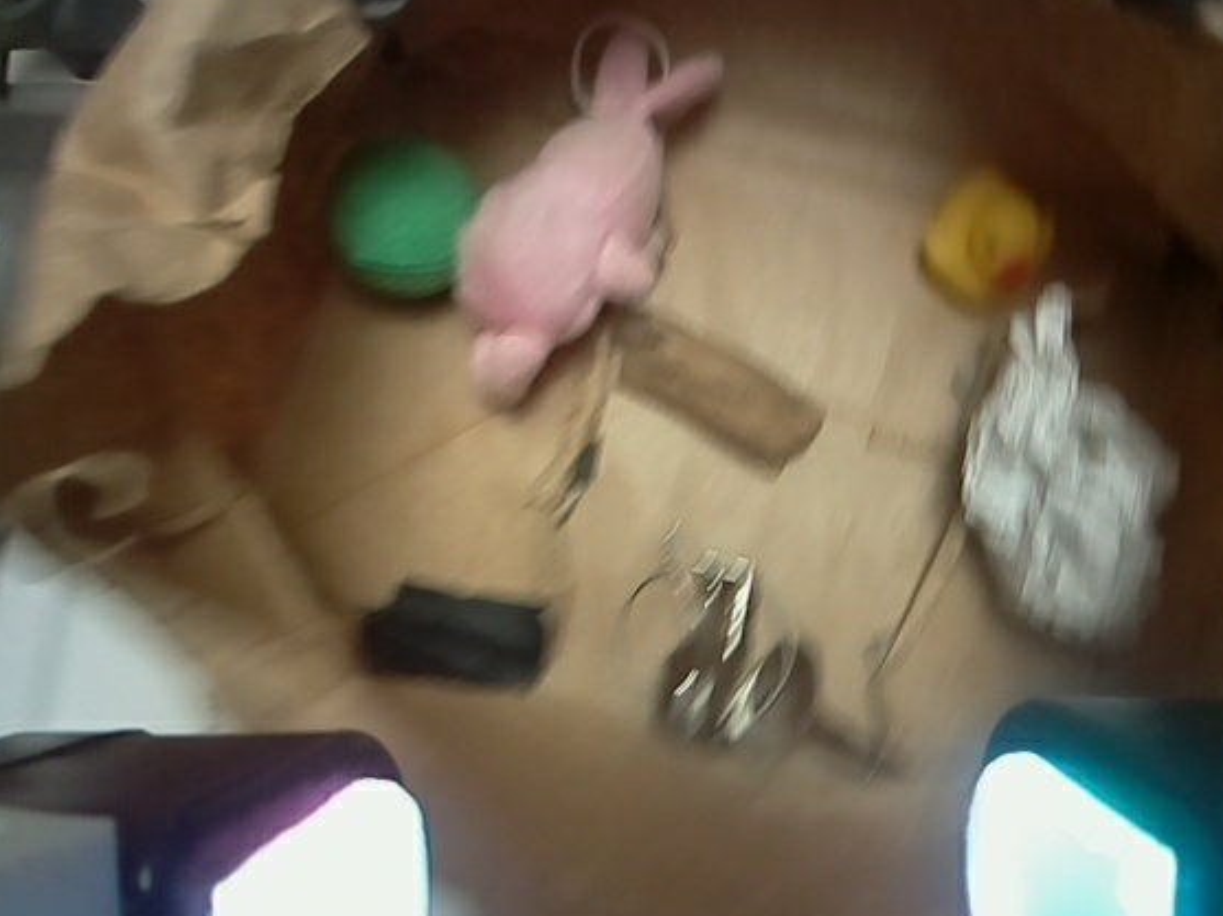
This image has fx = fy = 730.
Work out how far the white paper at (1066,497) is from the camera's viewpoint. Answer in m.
About 0.166 metres from the camera.
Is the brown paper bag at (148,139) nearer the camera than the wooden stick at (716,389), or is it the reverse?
The brown paper bag is nearer.
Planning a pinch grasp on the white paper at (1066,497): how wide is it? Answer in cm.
About 4.8 centimetres, judging by the image.
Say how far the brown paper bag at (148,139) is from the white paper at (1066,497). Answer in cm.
~20.0 centimetres
